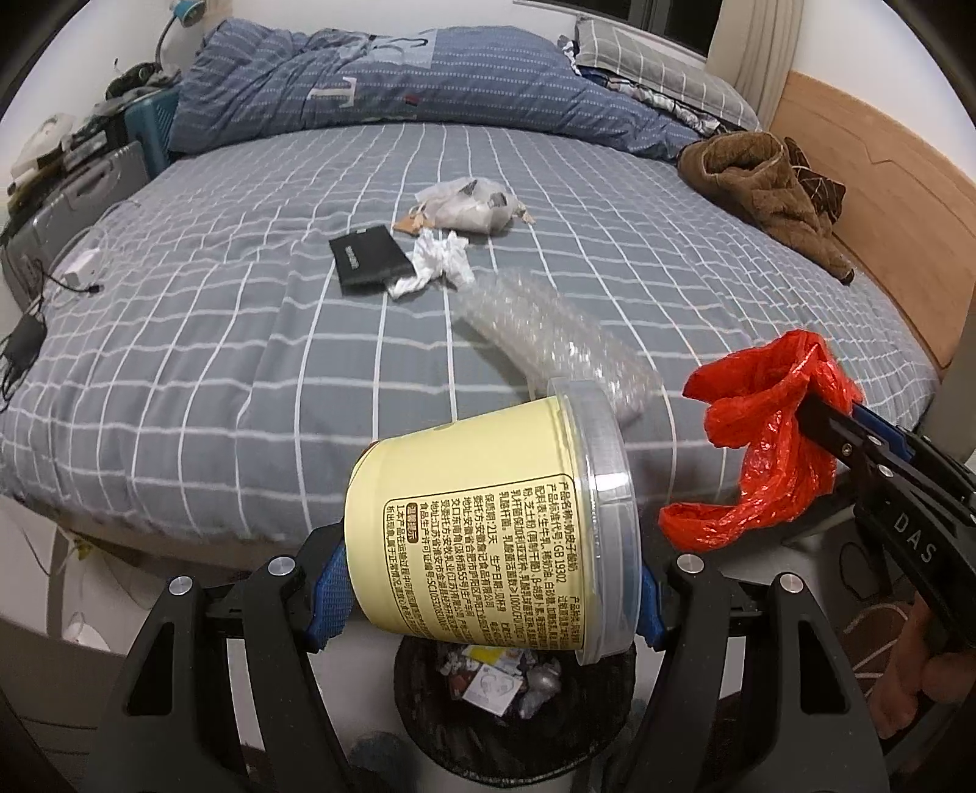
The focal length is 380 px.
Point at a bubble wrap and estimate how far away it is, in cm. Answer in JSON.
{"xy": [547, 337], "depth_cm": 22.9}
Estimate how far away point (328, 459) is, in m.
0.205
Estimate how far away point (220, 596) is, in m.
0.065
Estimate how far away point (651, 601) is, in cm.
6.6
